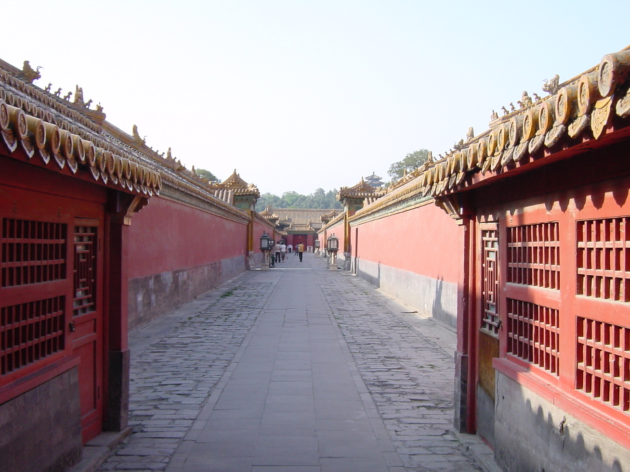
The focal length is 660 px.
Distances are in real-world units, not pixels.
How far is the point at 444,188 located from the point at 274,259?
39.3 meters

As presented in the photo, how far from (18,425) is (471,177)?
401cm

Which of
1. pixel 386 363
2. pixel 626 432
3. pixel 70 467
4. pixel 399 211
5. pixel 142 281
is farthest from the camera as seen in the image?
pixel 399 211

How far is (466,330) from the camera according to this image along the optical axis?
6734 millimetres

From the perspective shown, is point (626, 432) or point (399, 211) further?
point (399, 211)

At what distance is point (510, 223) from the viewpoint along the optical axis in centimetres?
558

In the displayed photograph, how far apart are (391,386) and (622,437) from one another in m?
5.37

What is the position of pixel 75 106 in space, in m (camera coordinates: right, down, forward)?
(-4.86, -2.63, 13.67)

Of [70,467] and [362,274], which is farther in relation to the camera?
[362,274]

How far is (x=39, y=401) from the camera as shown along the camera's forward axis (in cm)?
485

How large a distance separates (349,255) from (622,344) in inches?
1377

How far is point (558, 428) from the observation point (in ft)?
14.3

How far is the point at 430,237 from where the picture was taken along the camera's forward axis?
15.9m

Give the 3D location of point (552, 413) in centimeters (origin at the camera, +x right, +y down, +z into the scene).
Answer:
(164, 122, 448)

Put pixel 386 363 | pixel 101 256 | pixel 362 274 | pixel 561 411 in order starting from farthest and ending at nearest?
pixel 362 274 → pixel 386 363 → pixel 101 256 → pixel 561 411

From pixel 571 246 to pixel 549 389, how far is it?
1034 millimetres

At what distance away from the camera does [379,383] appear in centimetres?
889

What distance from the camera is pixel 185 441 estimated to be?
637cm

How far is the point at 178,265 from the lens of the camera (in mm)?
17585

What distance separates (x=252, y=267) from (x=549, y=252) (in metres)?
35.1

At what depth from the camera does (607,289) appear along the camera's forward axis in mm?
3909

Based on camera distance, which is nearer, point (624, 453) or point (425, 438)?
point (624, 453)

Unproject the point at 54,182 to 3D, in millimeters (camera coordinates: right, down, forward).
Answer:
(-2019, -415, 5222)
